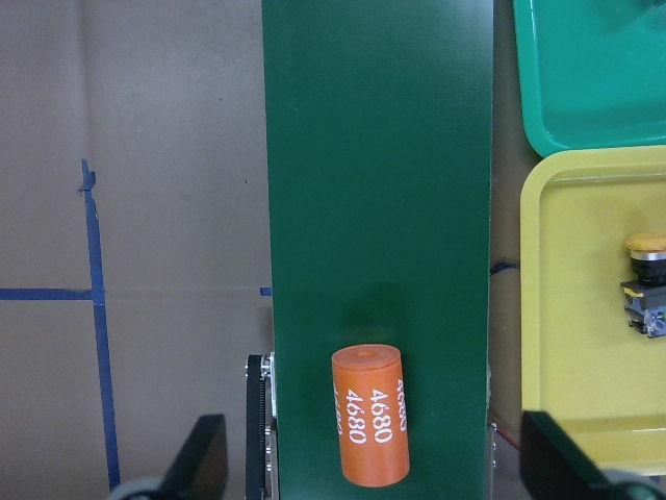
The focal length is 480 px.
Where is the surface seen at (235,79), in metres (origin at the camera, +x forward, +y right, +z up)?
(0.383, -0.082, 0.133)

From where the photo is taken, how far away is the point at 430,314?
0.330m

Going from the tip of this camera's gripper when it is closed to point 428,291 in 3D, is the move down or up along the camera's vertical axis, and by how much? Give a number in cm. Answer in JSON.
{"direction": "up", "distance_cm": 3.0}

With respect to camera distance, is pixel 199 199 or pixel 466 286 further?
pixel 199 199

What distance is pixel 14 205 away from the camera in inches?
15.76

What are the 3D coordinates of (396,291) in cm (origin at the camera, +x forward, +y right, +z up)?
(32.8, 3.9, -3.0)

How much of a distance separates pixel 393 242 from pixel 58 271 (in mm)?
287

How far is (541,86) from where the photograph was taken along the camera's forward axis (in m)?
0.377

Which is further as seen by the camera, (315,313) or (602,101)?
(602,101)

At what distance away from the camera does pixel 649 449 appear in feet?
1.302

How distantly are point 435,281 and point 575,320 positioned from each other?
0.504ft

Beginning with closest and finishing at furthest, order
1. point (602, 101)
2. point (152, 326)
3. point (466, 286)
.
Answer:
point (466, 286) < point (602, 101) < point (152, 326)

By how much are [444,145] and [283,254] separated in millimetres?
129

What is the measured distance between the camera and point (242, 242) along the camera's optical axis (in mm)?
399

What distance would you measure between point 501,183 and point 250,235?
20.9cm

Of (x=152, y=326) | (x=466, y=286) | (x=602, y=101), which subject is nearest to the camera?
(x=466, y=286)

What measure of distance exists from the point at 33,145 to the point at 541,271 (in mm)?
429

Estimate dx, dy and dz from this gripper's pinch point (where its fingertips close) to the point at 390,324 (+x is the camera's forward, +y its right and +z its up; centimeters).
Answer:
(17.1, 2.5, 0.7)

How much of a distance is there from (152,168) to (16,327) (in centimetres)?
18.5

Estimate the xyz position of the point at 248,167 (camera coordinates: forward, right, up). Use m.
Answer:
(0.391, -0.074, 0.065)

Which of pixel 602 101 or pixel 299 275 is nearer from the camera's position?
pixel 299 275

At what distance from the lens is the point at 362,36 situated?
1.010 feet

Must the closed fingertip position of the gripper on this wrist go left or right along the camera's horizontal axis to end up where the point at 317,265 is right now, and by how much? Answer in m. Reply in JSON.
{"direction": "left", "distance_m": 0.025}

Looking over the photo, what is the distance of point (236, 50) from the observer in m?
0.380

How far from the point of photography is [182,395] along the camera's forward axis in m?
0.418

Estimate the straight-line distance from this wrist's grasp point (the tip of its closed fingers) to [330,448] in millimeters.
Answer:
201

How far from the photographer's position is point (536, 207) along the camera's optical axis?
14.18 inches
